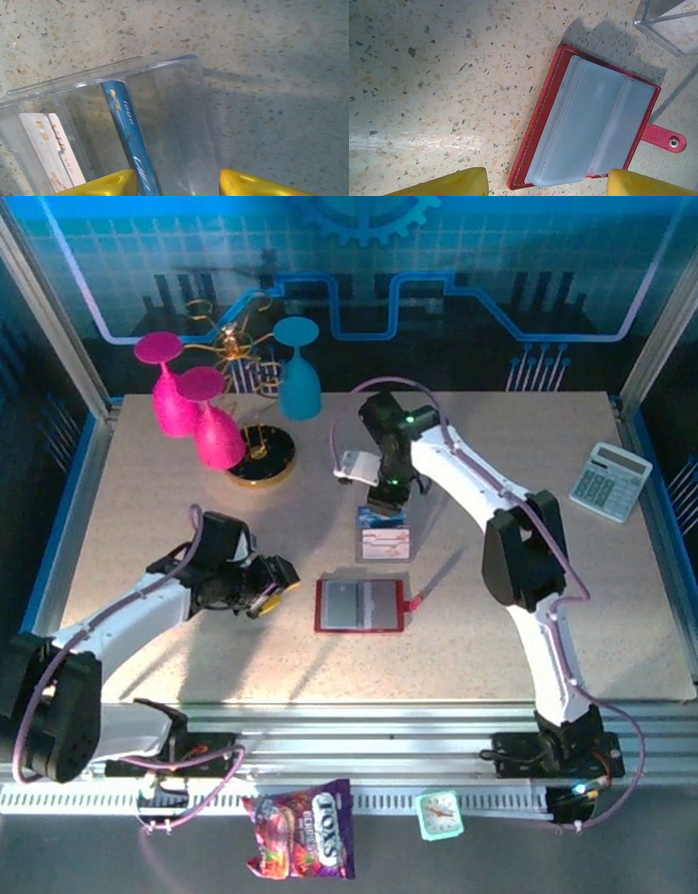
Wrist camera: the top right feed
Question: How far must I push the gripper forward so the fingertips line up with the red folding card holder located at (593, 117), in mm?
Answer: 96 millimetres or so.

Question: In the photo, does the red folding card holder located at (593, 117) appear to the left of the hand? True or false?
Answer: False.

